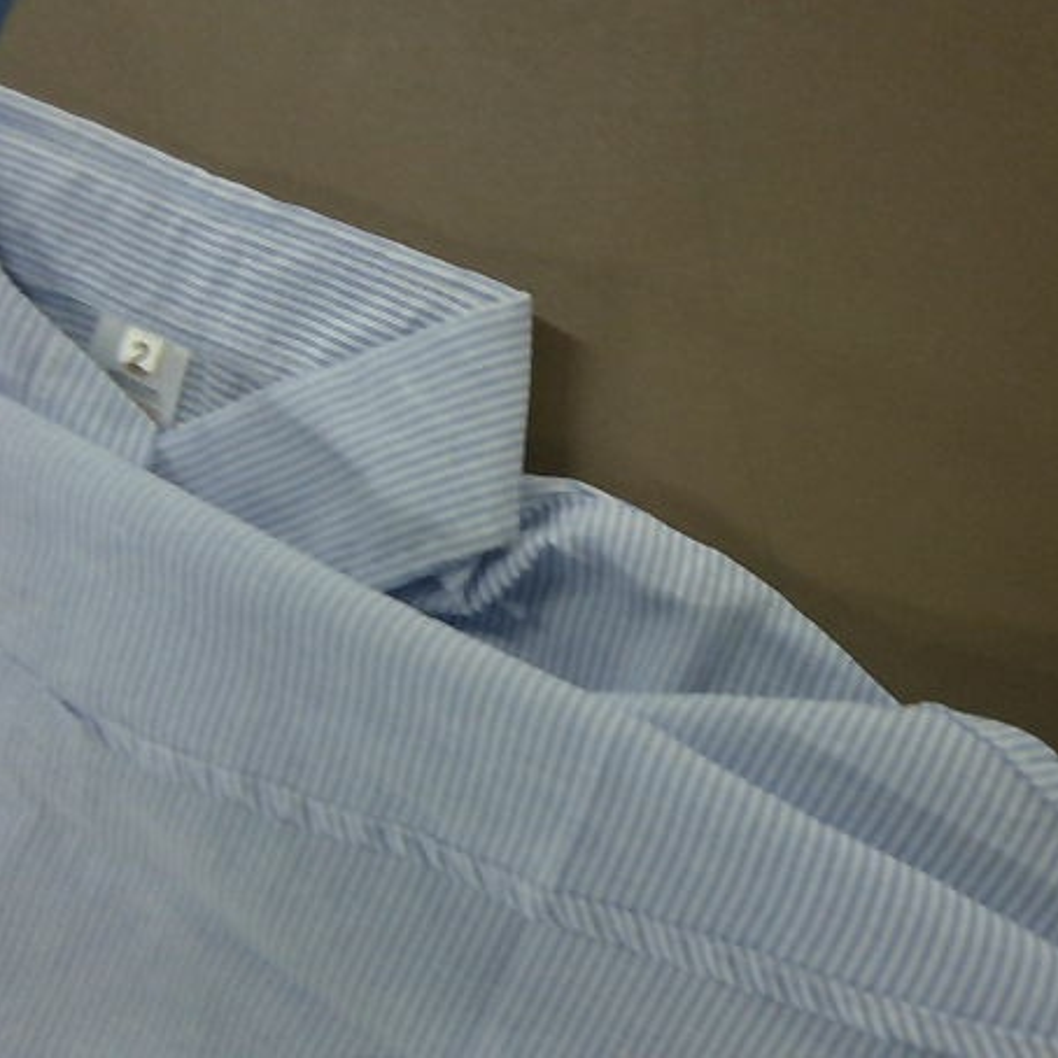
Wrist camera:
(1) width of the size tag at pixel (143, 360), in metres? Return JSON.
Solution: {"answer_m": 0.014}
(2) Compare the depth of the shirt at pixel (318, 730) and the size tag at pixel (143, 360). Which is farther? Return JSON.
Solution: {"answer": "size tag"}
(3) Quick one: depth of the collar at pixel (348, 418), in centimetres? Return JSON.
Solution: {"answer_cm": 21.0}
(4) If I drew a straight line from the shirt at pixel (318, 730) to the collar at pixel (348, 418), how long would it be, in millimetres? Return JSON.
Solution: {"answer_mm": 60}
